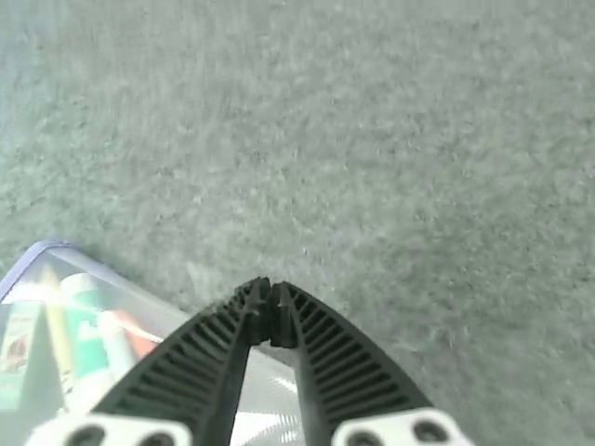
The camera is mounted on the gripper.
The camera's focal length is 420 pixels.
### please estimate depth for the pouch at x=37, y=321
25.9 centimeters.

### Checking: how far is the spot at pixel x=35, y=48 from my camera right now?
36.1 centimeters.

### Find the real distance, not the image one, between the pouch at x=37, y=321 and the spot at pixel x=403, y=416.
26.0 centimeters.

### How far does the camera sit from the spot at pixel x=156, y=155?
30.7 centimeters.

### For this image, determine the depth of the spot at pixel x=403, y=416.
7.6 centimeters.

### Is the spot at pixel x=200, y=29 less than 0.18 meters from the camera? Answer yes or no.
No.

